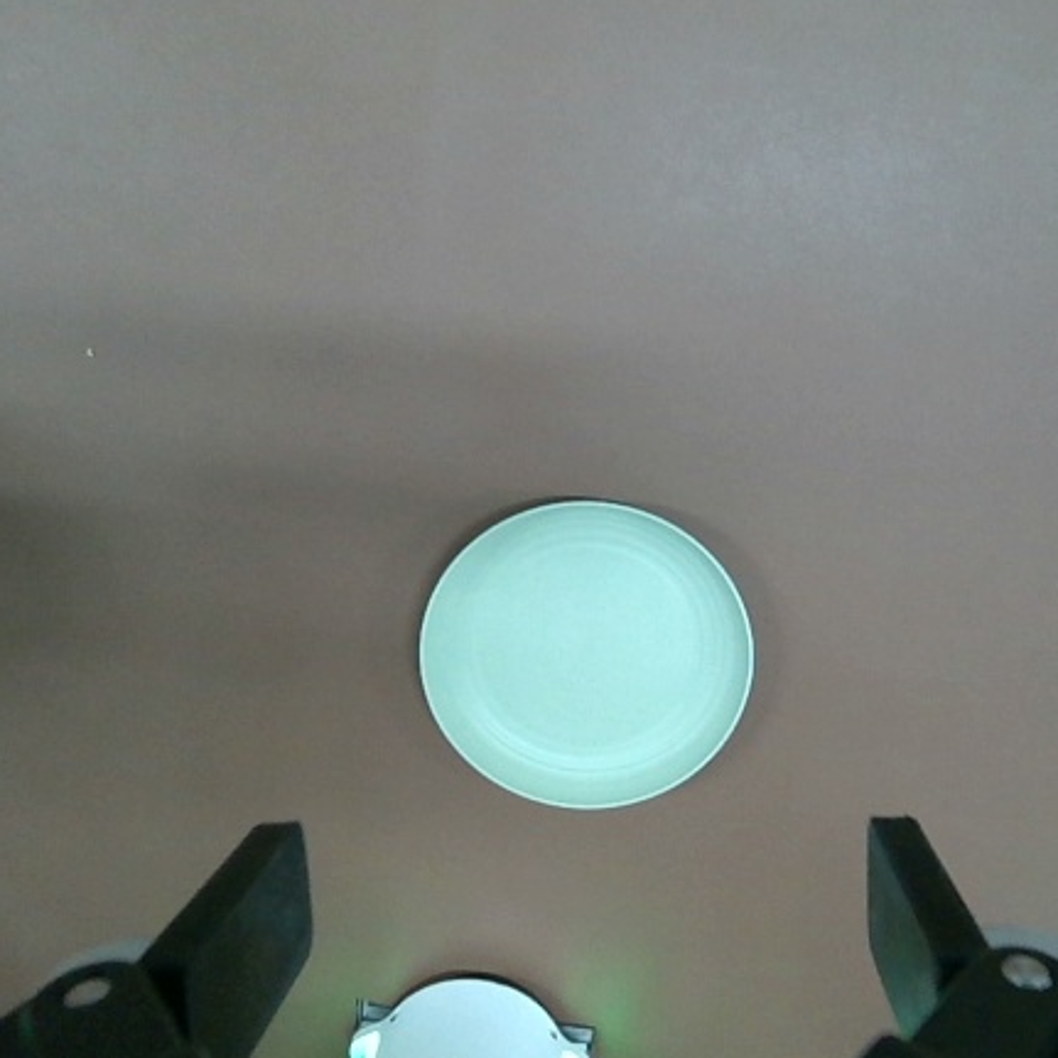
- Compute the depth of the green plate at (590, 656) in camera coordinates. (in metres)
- around 0.654 m
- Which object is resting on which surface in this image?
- The plate on the brownish surface.
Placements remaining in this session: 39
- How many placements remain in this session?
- There are 39 placements remaining in this session.
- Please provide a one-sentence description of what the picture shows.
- The picture shows a round, pale green plate lying on a plain brownish surface, with the dark fingers of an open gripper visible at the lower edge.
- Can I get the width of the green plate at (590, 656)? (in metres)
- around 0.226 m
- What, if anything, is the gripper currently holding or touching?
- Nothing.
